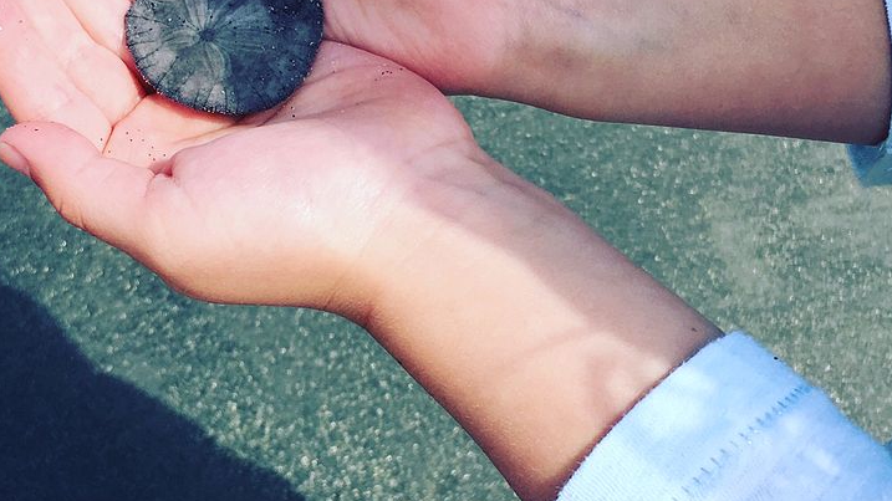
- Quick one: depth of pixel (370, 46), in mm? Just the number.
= 545
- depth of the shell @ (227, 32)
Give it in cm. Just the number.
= 53.5
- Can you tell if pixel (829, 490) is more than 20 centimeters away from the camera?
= Yes
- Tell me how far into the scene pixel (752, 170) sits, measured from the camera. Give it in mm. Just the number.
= 652
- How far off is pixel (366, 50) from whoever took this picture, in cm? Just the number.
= 54.4
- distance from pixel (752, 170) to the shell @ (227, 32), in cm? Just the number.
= 22.8
